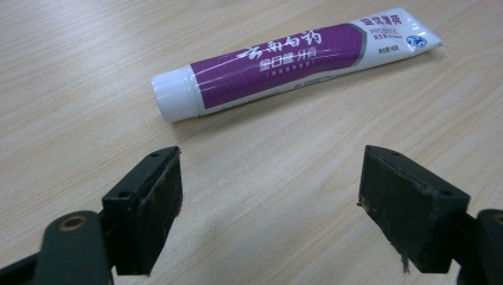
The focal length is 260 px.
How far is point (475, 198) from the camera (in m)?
0.132
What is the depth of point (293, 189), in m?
0.136
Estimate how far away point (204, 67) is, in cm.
14.2
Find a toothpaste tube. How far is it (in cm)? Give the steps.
Location: (277, 67)
Opposite edges: (289, 35), (303, 86)
Apparent size = √((303 - 289)² + (86 - 35)²) = 53 px
Actual size ≈ 3.1 cm
Depth = focal length × actual size / apparent size = 260 × 3.1 / 53 = 15.2 cm
